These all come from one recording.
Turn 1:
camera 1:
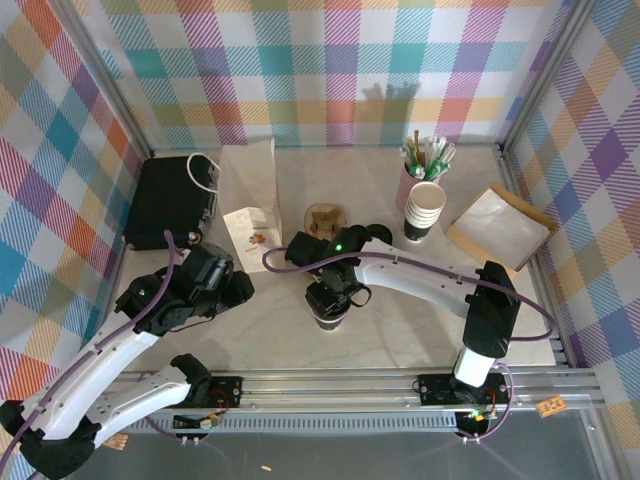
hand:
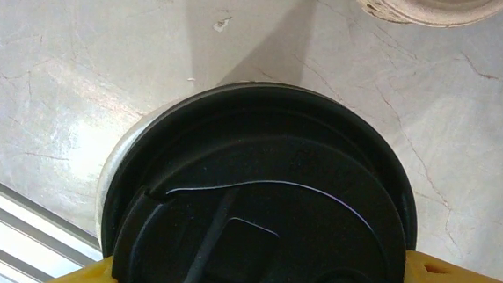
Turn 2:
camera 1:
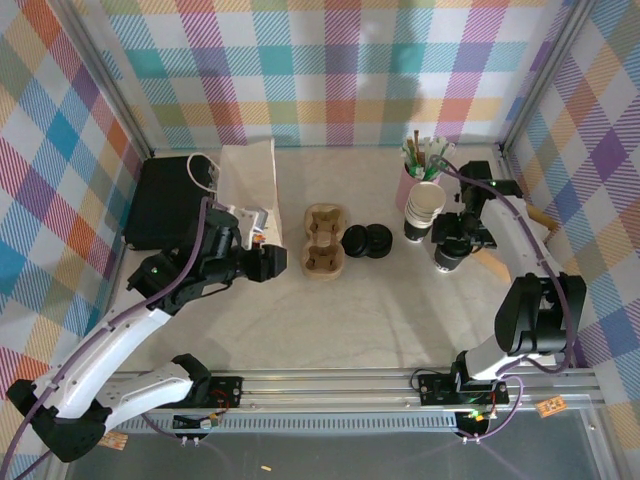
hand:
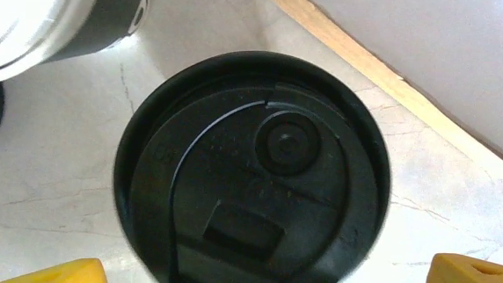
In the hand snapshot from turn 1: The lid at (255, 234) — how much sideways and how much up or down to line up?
0.3 cm left / 2.0 cm up
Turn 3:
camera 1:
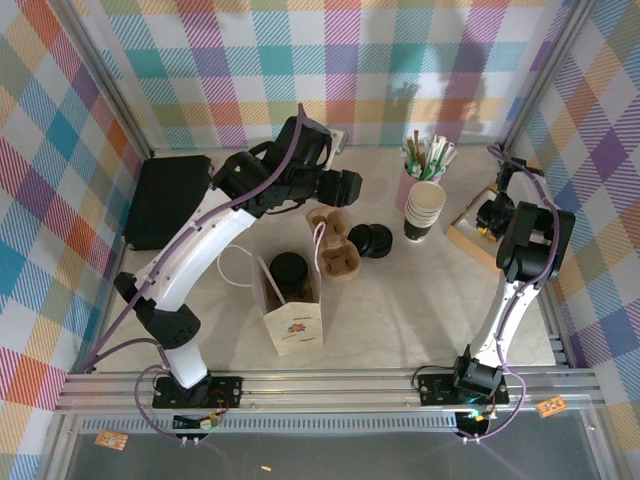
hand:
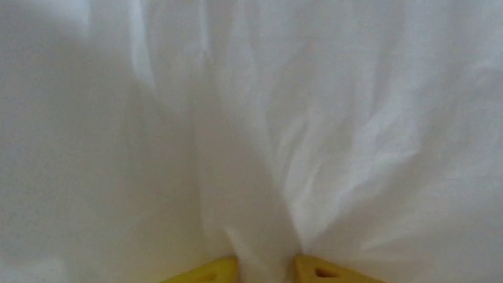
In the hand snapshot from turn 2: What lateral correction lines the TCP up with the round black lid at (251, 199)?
0.4 cm left
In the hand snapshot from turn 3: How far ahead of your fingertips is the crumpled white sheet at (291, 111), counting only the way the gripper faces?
0.9 cm
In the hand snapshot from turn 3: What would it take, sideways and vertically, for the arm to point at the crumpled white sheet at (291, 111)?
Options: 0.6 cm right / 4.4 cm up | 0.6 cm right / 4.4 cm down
0.6 cm right / 4.4 cm up
